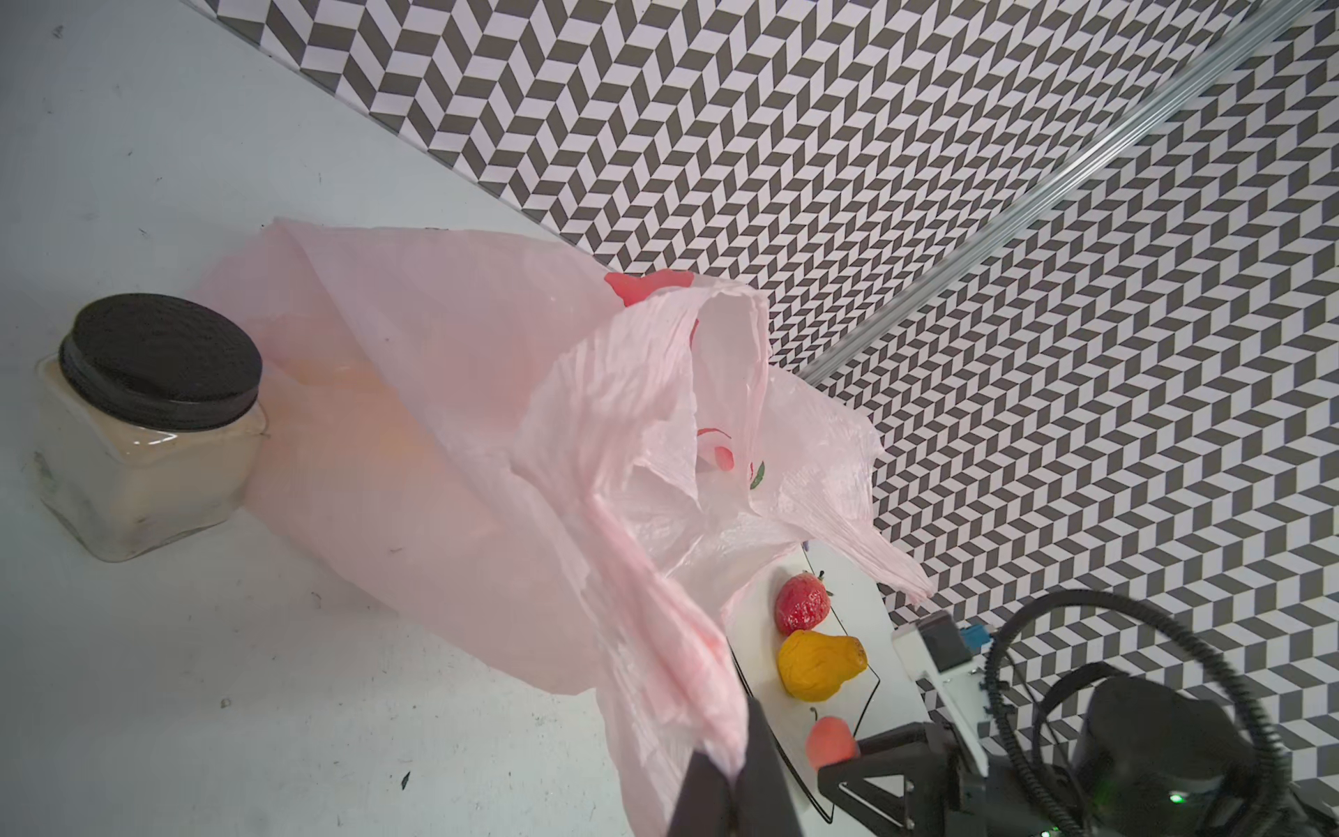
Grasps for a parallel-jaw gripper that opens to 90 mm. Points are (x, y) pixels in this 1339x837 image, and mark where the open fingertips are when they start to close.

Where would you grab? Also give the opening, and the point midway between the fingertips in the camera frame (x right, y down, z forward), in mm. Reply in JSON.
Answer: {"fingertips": [[831, 624], [835, 703]], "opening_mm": 80, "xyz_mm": [117, 191, 465]}

